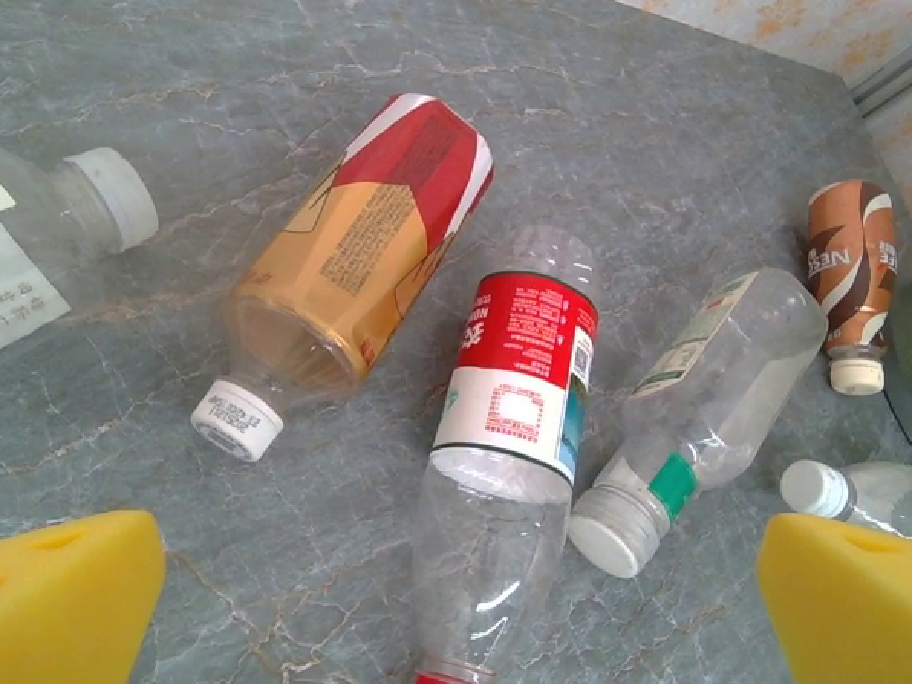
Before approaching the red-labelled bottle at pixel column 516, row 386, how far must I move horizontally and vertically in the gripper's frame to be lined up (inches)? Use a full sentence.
The sideways and vertical offset from the gripper's axis to the red-labelled bottle at pixel column 516, row 386 is 0.9 inches right and 2.6 inches down.
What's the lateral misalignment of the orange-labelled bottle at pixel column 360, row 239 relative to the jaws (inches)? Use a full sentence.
The arm's lateral step to align the jaws with the orange-labelled bottle at pixel column 360, row 239 is 1.6 inches left.
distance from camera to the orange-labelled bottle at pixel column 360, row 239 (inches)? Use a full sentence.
Measured from the camera, the orange-labelled bottle at pixel column 360, row 239 is 9.5 inches away.
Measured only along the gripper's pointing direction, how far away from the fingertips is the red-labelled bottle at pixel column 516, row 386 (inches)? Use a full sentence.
Projected onto the approach axis, the distance from the fingertips to the red-labelled bottle at pixel column 516, row 386 comes to 5.9 inches.
